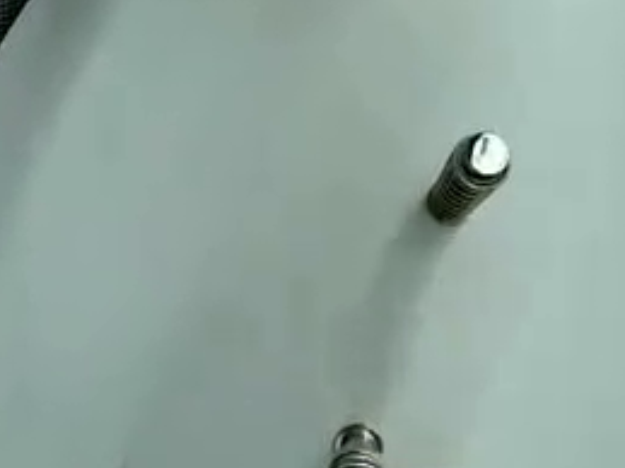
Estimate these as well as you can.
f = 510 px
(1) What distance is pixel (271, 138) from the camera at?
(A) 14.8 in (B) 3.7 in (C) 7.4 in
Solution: C
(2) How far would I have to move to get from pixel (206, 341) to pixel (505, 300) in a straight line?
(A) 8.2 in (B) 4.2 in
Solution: B
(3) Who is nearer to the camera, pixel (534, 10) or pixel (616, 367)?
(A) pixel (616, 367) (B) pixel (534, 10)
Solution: A
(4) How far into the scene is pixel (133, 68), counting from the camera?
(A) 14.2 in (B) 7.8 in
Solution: B
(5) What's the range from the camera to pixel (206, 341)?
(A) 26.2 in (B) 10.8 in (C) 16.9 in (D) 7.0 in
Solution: D
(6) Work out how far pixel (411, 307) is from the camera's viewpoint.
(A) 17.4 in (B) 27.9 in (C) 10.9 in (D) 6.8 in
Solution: D
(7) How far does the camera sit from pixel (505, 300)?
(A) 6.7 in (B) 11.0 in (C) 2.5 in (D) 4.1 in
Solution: A
